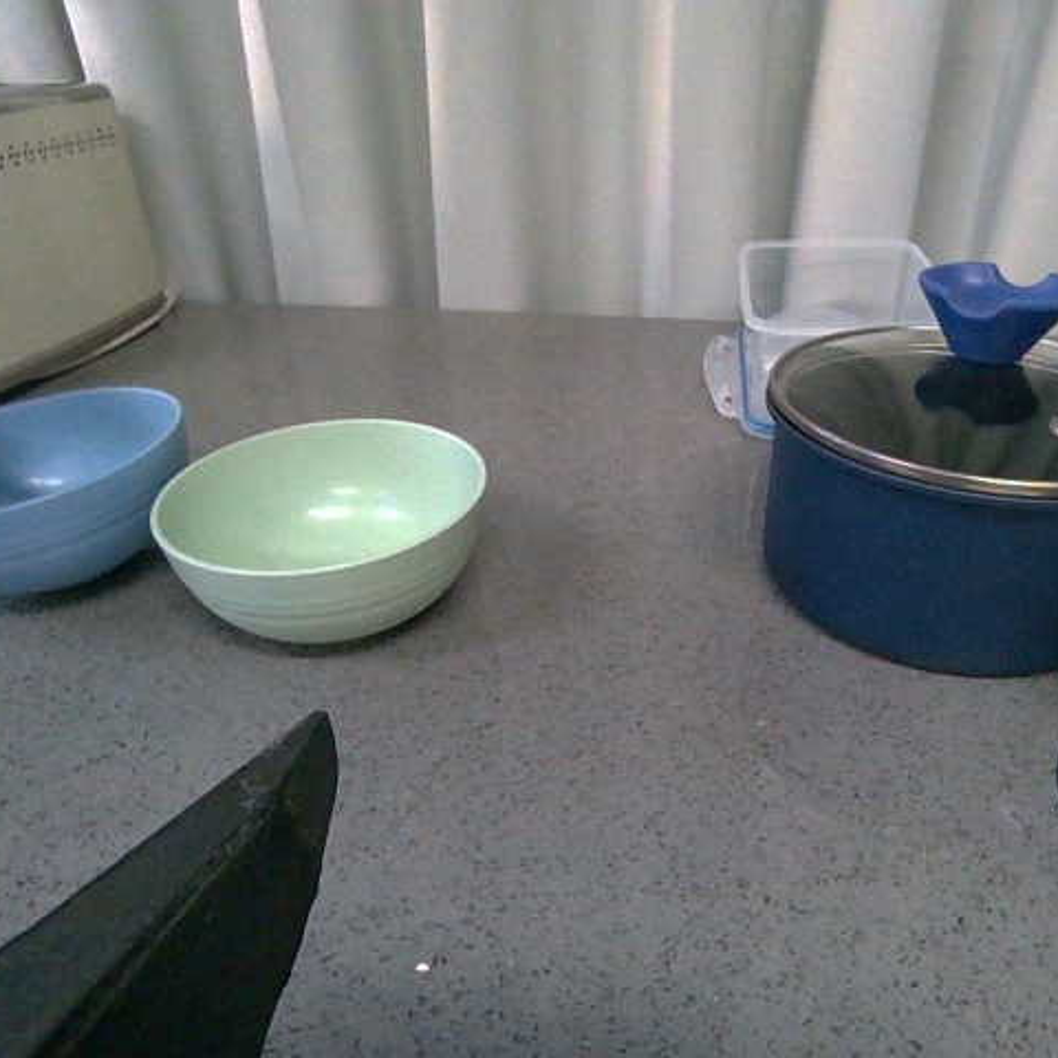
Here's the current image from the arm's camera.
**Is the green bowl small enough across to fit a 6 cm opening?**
No.

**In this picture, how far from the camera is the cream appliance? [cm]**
60.4

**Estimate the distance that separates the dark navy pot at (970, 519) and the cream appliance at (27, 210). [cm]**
64.7

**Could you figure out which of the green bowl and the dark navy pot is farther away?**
green bowl

